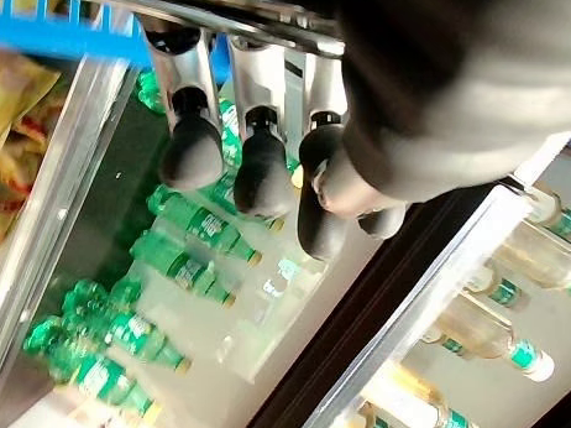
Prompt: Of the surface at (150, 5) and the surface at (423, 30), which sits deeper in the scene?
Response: The surface at (150, 5)

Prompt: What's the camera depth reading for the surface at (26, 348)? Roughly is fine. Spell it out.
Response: Sixty centimetres

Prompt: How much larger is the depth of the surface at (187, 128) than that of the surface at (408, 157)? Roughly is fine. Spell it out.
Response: Six centimetres

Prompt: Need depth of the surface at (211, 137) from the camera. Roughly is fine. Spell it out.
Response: Thirteen centimetres

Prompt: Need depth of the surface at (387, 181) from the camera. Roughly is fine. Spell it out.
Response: Eight centimetres

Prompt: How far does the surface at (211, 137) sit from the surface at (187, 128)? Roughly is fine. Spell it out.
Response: One centimetre

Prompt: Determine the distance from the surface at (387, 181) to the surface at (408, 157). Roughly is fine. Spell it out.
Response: One centimetre

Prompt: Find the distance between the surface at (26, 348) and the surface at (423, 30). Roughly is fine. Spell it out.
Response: Seventy-four centimetres

